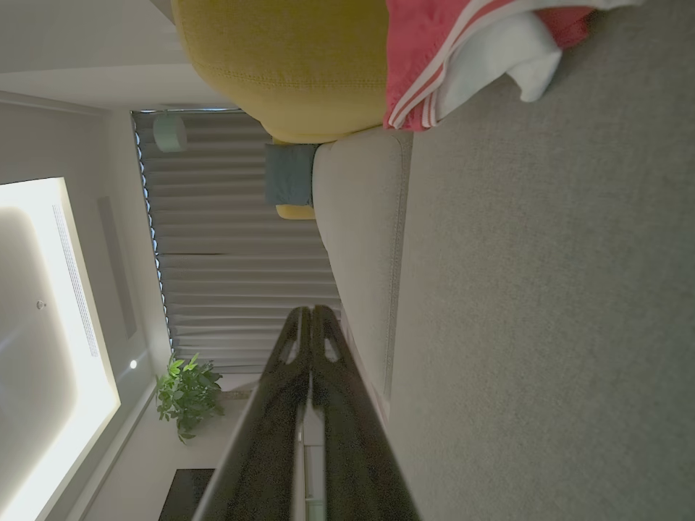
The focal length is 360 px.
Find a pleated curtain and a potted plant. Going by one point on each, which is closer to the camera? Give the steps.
Pleated curtain: pixel (221, 275), depth ≈ 407.4 cm
Potted plant: pixel (188, 394), depth ≈ 365.6 cm
Compare the depths: 365.6 < 407.4
Answer: potted plant
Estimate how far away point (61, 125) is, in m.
2.83
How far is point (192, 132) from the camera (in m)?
3.54
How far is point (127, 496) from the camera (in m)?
2.94
